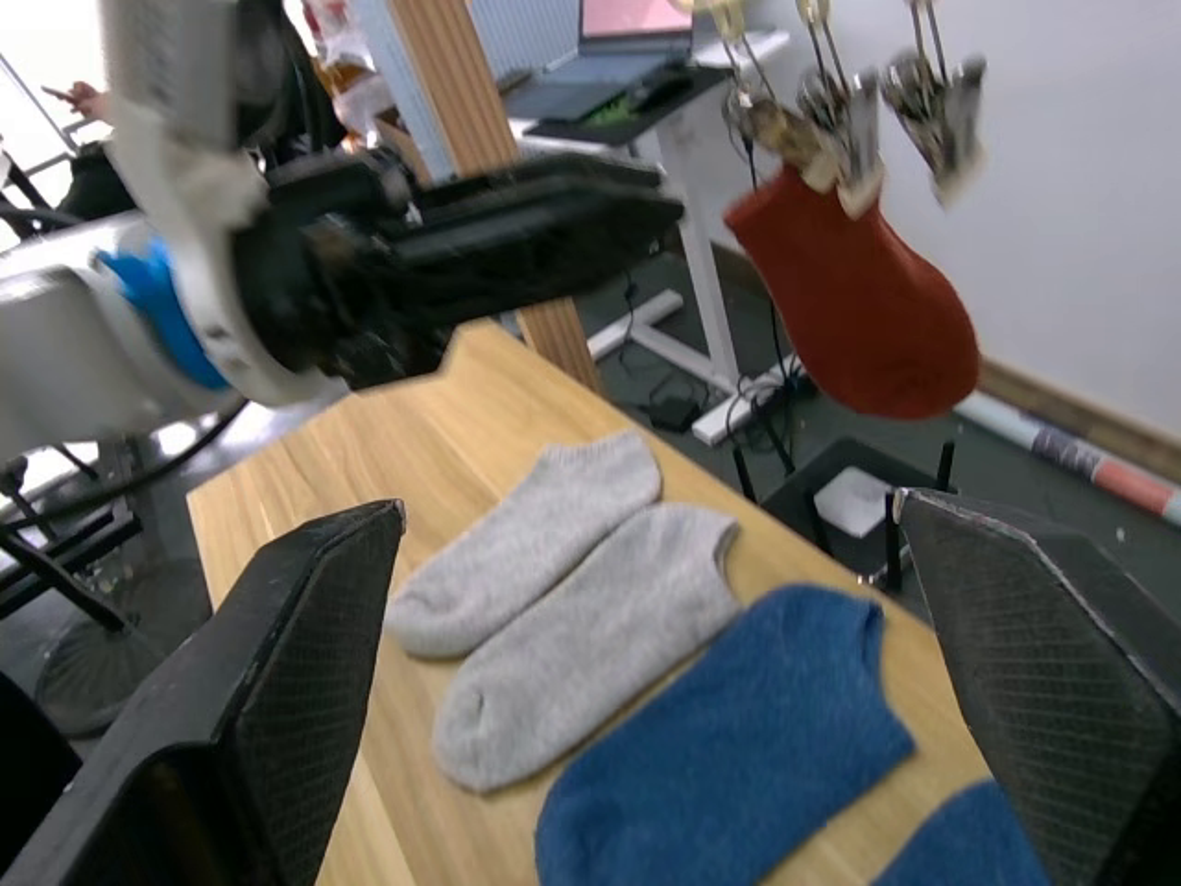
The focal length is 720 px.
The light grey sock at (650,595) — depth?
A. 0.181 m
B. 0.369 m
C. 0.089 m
B.
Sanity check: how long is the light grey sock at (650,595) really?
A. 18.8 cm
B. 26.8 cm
A.
